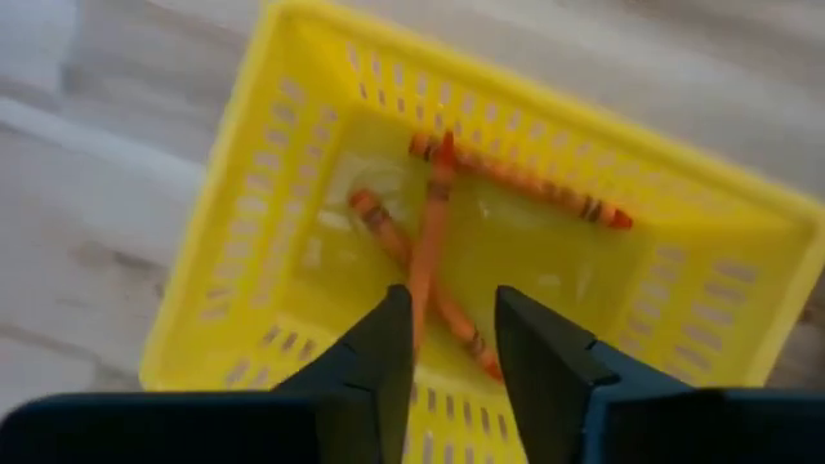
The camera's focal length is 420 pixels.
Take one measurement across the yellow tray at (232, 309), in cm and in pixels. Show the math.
True span: about 15.5 cm
Edges: (204, 183), (768, 374)
Apparent span = sqrt((768 - 204)^2 + (374 - 183)^2) = 595 px
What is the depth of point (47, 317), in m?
0.172
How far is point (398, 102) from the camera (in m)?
0.138
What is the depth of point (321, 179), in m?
0.156
